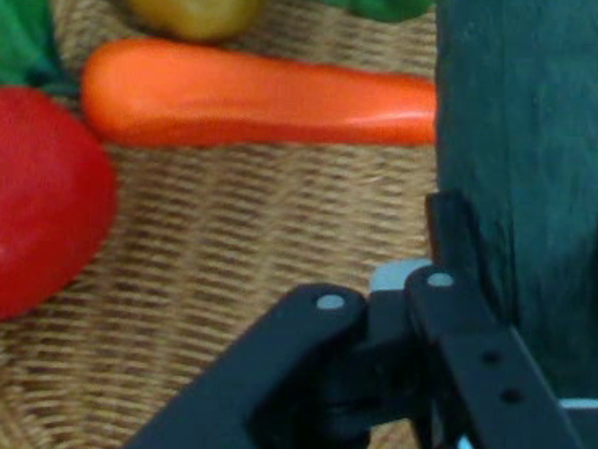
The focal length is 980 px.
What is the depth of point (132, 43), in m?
0.382
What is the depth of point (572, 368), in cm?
15.8
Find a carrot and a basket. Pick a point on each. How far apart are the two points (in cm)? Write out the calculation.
Carrot: pixel (244, 96), depth ≈ 37.9 cm
Basket: pixel (228, 267), depth ≈ 39.4 cm
Gap in the image plane ≈ 6.9 cm
Depth gap = 39.4 - 37.9 = 1.5 cm
Distance = √(gap in the image plane² + depth gap²) = √(6.9² + 1.5²) = 7.1 cm
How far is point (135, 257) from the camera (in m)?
0.394
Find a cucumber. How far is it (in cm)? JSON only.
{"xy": [525, 54], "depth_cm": 16.6}
